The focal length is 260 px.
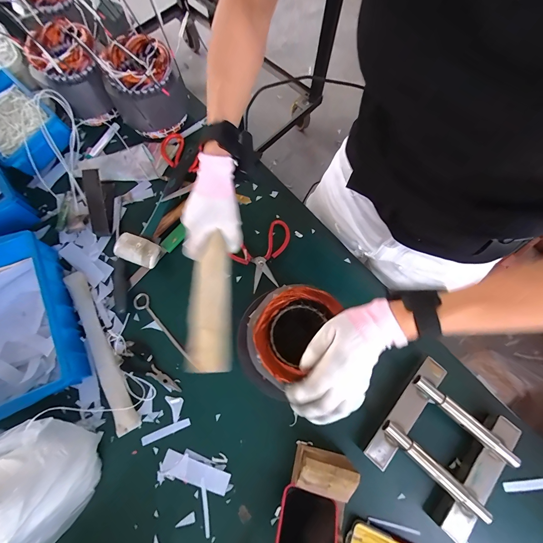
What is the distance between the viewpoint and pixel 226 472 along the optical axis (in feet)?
1.38

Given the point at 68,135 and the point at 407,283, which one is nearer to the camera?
the point at 407,283

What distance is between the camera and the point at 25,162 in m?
0.53

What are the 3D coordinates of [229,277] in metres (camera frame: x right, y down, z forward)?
(-0.056, 0.008, 0.356)

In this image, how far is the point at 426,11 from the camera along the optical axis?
0.25 m

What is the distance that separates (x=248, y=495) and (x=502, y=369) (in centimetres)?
97.2

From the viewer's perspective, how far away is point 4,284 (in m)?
0.47

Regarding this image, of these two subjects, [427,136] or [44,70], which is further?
[44,70]

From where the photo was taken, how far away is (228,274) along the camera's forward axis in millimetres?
355

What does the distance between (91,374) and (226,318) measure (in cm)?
29.8

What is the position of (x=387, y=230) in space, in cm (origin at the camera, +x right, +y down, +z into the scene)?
(18.4, -6.5, 41.9)

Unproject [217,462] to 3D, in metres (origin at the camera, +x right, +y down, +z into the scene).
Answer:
(-0.088, 0.308, 0.425)

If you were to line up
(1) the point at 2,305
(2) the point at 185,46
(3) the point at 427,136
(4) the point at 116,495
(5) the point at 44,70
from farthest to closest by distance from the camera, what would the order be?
(2) the point at 185,46
(5) the point at 44,70
(1) the point at 2,305
(4) the point at 116,495
(3) the point at 427,136

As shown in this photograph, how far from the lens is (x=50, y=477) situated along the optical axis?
1.024ft

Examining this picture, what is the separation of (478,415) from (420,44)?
0.55m

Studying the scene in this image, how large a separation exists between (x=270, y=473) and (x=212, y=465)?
0.09 m

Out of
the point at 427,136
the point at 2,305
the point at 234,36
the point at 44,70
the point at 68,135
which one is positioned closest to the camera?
the point at 427,136

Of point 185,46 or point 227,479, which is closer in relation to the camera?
point 227,479

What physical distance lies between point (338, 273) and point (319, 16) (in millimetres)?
1854

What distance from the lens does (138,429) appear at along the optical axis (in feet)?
1.43

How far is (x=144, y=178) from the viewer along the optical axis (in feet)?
1.89

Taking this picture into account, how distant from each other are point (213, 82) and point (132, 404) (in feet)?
1.64

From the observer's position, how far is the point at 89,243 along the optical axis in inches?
20.56
